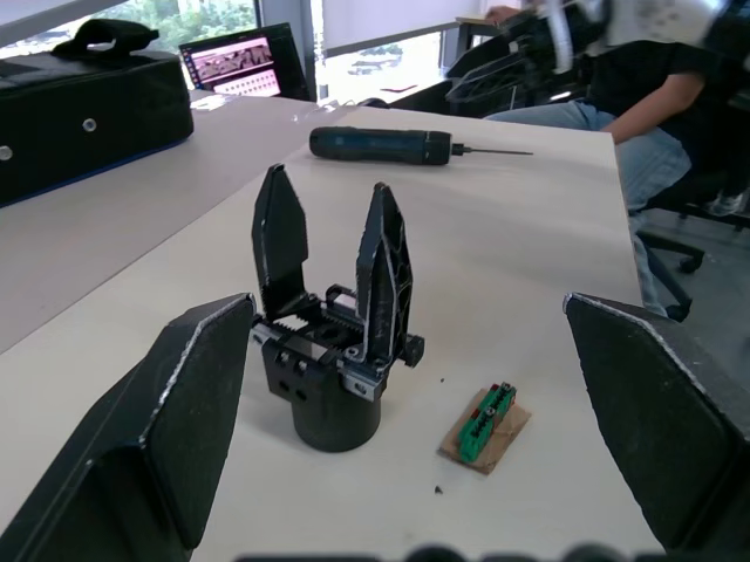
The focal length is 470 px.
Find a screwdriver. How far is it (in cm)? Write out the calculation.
Location: (334, 143)
Opposite edges: (309, 141), (530, 153)
Apparent size = √((530 − 309)² + (153 − 141)²) = 221 px
Real size ≈ 27.1 cm
Depth = focal length × real size ÷ apparent size = 470 × 27.1 ÷ 221 = 57.6 cm
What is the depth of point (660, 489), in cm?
7.1
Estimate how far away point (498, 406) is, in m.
0.238
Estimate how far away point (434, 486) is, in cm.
21.8
